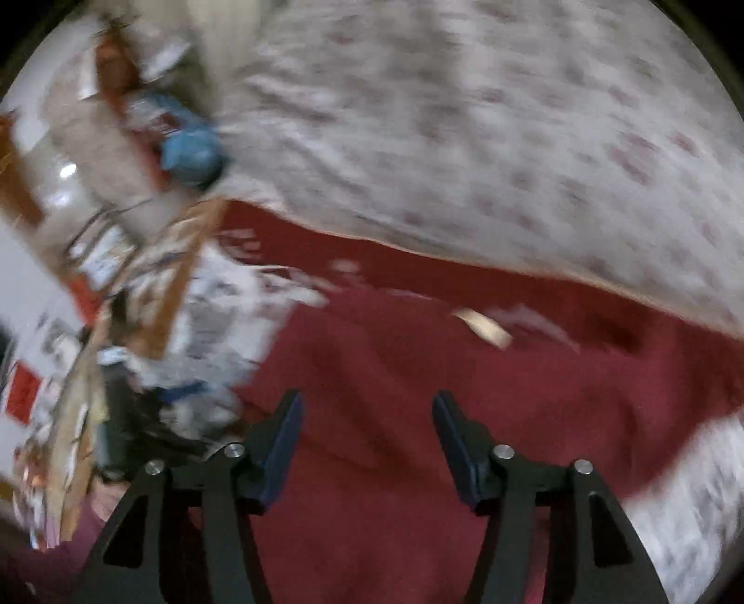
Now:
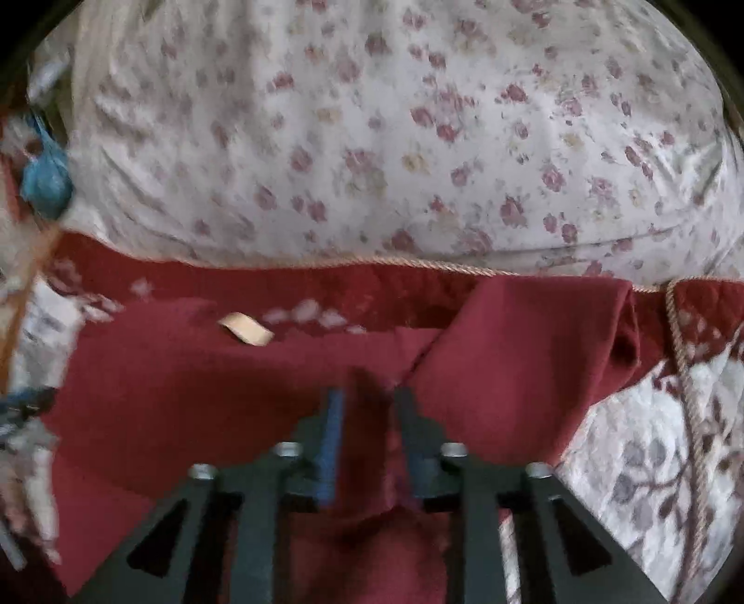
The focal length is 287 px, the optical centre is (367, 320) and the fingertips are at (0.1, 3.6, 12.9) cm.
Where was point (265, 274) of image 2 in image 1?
[484, 274]
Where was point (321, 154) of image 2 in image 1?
[538, 174]
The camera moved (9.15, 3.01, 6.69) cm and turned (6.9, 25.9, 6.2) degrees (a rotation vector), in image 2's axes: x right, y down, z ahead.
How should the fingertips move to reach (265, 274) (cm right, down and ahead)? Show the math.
Match in image 1: (484, 274)
Lens distortion: too large to triangulate
Depth ≈ 31.1 cm
Right of the camera ≈ -11.7 cm
Down from the camera ≈ -5.3 cm
Offset = (right, down, depth) - fingertips = (-11.7, -5.3, 31.1) - (0.1, 3.6, 12.9) = (-11.8, -8.9, 18.2) cm
Between the fingers? no
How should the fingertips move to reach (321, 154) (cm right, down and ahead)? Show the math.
Match in image 1: (538, 174)
Lens distortion: too large to triangulate
Depth ≈ 25.6 cm
Right of the camera ≈ -4.8 cm
Down from the camera ≈ -17.1 cm
Offset = (right, down, depth) - fingertips = (-4.8, -17.1, 25.6) - (0.1, 3.6, 12.9) = (-4.9, -20.7, 12.7) cm
Between the fingers? no
